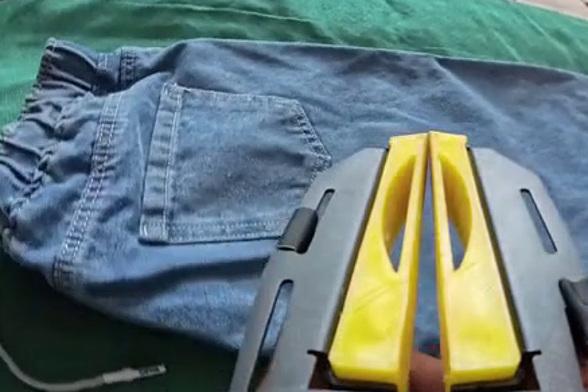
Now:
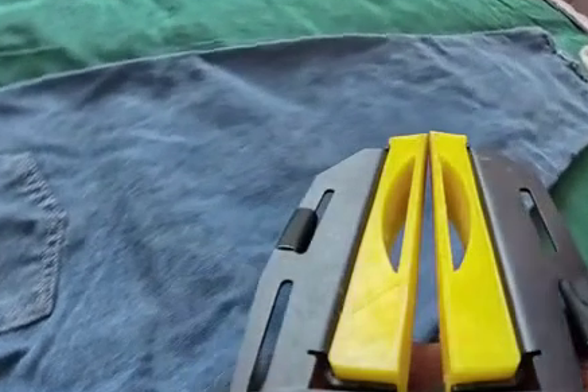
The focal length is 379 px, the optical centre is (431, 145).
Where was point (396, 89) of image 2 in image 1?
[581, 121]
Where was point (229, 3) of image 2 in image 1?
[450, 19]
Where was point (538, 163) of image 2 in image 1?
out of view
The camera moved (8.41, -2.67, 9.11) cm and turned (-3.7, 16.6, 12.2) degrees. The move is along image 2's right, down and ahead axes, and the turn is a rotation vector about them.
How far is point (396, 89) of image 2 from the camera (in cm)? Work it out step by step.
In image 1: (581, 121)
Lens distortion: too large to triangulate
Estimated depth ≈ 44.6 cm
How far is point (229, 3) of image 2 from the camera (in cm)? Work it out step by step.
In image 1: (450, 19)
Lens distortion: too large to triangulate
Estimated depth ≈ 41.4 cm
